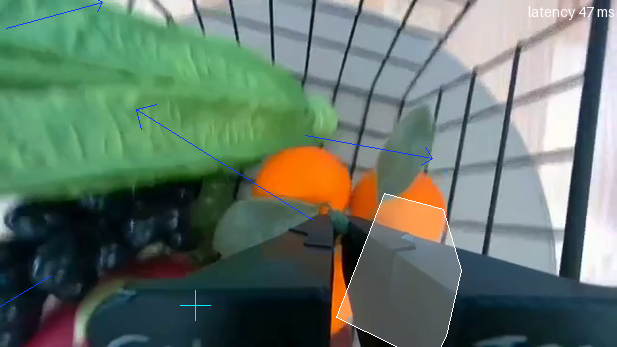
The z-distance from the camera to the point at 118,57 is 10.1 centimeters.
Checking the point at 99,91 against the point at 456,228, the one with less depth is the point at 99,91.
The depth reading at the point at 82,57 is 9.3 centimeters.
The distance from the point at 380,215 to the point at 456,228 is 12.7 centimeters.
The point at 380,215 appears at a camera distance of 12.5 centimeters.
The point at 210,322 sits 3.7 centimeters from the camera.
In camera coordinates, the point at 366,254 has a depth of 7.7 centimeters.
